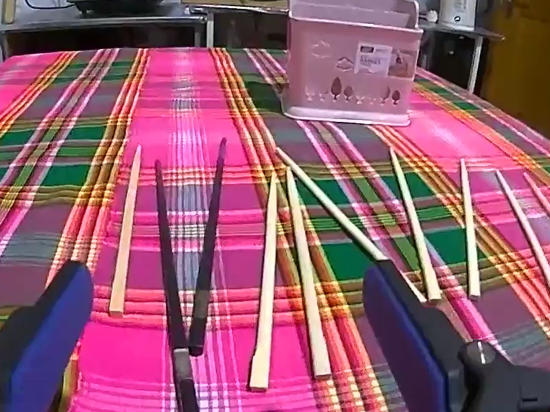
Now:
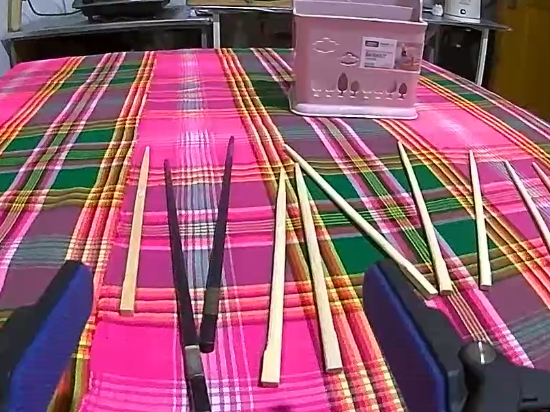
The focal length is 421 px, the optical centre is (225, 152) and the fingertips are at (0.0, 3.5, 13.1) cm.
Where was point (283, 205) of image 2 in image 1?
[274, 209]
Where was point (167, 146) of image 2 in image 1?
[159, 145]
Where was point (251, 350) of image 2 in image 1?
[240, 354]
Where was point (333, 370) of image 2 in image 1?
[321, 376]
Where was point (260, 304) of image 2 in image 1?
[249, 308]
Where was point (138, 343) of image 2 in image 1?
[128, 345]
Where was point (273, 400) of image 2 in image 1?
[262, 404]
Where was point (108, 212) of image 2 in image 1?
[98, 211]
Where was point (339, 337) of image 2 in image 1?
[328, 343]
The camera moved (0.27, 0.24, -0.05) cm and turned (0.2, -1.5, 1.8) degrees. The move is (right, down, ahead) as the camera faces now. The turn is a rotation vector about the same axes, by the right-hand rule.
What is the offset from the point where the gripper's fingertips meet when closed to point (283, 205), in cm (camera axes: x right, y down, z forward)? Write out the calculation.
Match in image 1: (274, 209)
Lens distortion: small
Corrected for the turn = (274, 209) rotated by (-0.2, 1.5, -1.8) degrees = (287, 209)
Parallax in x = 287 − 283 = 4 px, too small to triangulate
Estimated depth ≈ 28.3 cm
Right of the camera = (x − centre x) × depth ÷ focal length = (283 − 225) × 28.3 ÷ 421 = 3.9 cm
Down from the camera = (y − centre y) × depth ÷ focal length = (205 − 152) × 28.3 ÷ 421 = 3.6 cm
From the fingertips = (right, down, depth) − fingertips = (3.9, 3.6, 28.3) − (0.0, 3.5, 13.1) = (3.9, 0.1, 15.2) cm
Would closing now pinch that exact spot? no
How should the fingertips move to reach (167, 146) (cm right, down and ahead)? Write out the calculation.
Match in image 1: (159, 145)
Lens distortion: small
Corrected for the turn = (159, 145) rotated by (-0.2, 1.5, -1.8) degrees = (170, 148)
Parallax in x = 170 − 167 = 3 px, too small to triangulate
Estimated depth ≈ 37.6 cm
Right of the camera = (x − centre x) × depth ÷ focal length = (167 − 225) × 37.6 ÷ 421 = -5.2 cm
Down from the camera = (y − centre y) × depth ÷ focal length = (146 − 152) × 37.6 ÷ 421 = -0.5 cm
From the fingertips = (right, down, depth) − fingertips = (-5.2, -0.5, 37.6) − (0.0, 3.5, 13.1) = (-5.2, -4.0, 24.5) cm
Would closing now pinch that exact spot? no
